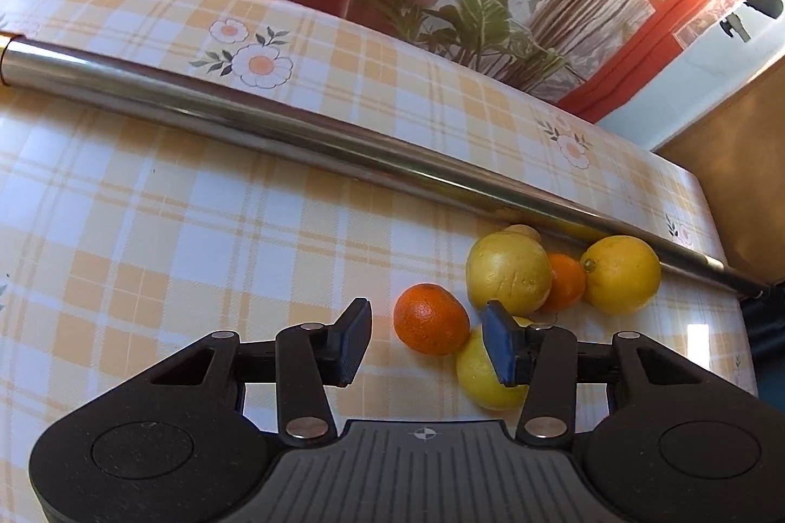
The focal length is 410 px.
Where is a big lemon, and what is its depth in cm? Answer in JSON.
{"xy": [507, 265], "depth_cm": 19.1}
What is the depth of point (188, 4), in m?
0.218
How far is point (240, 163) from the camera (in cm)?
18.8
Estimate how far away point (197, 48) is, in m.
0.206
